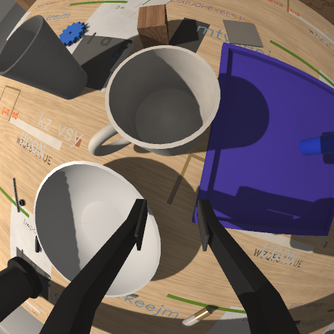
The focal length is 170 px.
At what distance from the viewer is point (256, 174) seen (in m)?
0.174

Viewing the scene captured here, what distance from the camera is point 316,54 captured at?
6.46 inches

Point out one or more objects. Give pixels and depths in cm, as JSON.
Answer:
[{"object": "tray", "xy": [267, 147], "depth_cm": 17.3}, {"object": "cylinder", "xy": [331, 143], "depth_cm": 11.1}, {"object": "cup", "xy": [41, 60], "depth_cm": 10.5}, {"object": "block", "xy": [153, 26], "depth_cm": 14.4}, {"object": "bowl", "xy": [88, 221], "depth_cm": 19.0}, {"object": "mug", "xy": [159, 102], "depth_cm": 18.2}]

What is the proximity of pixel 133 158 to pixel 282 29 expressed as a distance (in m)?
0.310

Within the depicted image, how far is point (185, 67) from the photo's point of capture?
0.422 ft

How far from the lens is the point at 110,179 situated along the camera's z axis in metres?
0.169

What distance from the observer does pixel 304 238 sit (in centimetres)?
17.0

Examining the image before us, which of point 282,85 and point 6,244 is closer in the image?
point 282,85

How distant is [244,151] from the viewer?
17.5cm

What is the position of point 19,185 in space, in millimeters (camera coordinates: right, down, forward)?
(-238, 30, 206)

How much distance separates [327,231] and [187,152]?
0.233 metres

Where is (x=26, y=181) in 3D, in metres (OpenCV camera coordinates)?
(-0.217, 0.023, 0.204)

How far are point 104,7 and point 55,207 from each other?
0.330 m

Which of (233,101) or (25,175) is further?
(25,175)

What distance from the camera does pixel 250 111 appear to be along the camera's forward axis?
174mm

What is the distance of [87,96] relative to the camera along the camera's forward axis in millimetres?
194

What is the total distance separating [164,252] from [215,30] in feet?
0.985
